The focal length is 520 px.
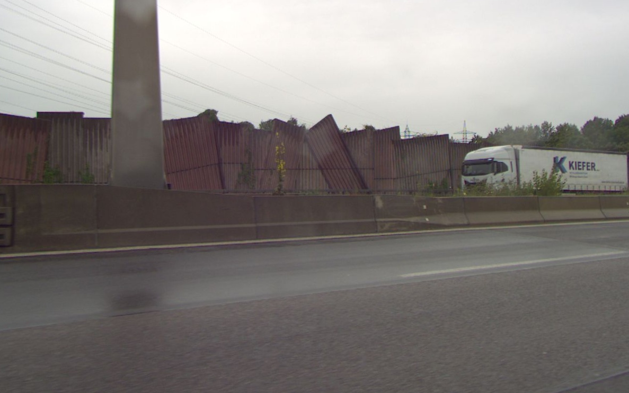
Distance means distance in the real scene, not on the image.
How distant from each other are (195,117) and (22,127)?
10.3m

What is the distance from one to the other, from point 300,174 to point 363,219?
24.6 metres

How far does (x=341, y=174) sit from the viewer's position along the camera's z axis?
39.8 meters

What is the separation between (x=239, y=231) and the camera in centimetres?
1147

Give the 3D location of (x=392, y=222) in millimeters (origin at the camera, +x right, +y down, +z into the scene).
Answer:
(2028, 658, 14161)

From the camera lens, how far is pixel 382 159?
4252 cm

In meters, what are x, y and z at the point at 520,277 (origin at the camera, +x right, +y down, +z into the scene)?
(2.88, 1.09, 7.81)

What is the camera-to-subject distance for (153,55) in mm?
11645

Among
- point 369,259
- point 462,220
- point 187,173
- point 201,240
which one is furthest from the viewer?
point 187,173

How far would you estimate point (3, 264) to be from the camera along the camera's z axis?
8762mm

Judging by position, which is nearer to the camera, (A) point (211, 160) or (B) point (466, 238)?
(B) point (466, 238)

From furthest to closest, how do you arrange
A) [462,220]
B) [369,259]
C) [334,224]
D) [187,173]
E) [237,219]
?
[187,173]
[462,220]
[334,224]
[237,219]
[369,259]

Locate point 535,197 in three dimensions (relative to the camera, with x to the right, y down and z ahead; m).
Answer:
(7.16, 0.00, 17.98)

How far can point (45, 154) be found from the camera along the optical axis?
28.1 metres

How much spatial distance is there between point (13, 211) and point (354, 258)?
6.06 metres

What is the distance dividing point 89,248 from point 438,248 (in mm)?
6504

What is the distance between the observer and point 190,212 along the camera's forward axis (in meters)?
10.9

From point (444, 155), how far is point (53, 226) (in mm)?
40644

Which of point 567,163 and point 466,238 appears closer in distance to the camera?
point 466,238

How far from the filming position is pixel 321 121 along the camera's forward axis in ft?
127

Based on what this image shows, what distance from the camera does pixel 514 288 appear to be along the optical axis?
7.16m

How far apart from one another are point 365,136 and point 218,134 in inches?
498

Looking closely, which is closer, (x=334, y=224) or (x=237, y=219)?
(x=237, y=219)
